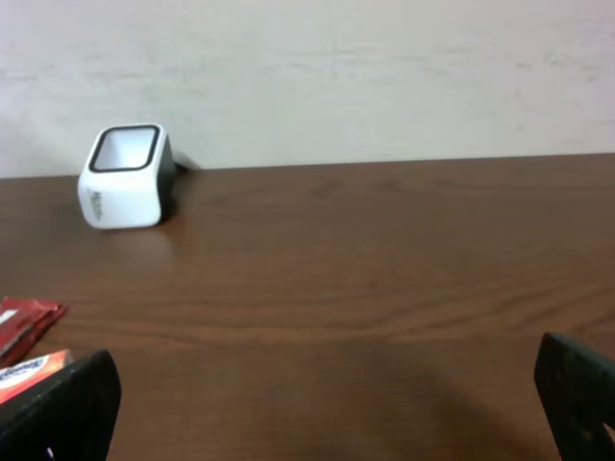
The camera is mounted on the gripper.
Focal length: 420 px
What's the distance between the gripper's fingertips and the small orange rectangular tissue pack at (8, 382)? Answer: Approximately 26.6 cm
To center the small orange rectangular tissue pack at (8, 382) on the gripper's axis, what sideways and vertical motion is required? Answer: Left: 19.7 cm / down: 12.7 cm
